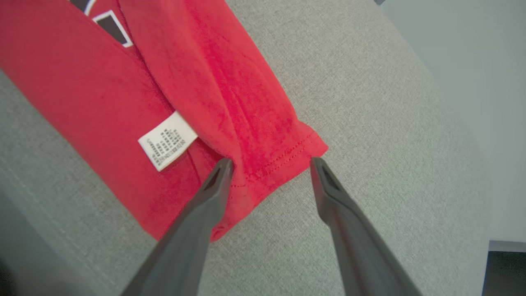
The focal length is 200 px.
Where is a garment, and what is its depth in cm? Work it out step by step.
Pixel: (230, 82)
Edge pixels: (77, 150), (234, 14)
Size in pixels = √((234 − 77)² + (150 − 14)²) = 208 px
Real size ≈ 14.3 cm
Distance = focal length × real size / size in pixels = 200 × 14.3 / 208 = 13.8 cm
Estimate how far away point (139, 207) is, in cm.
12.1
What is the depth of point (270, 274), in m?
0.143
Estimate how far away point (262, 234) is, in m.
0.146
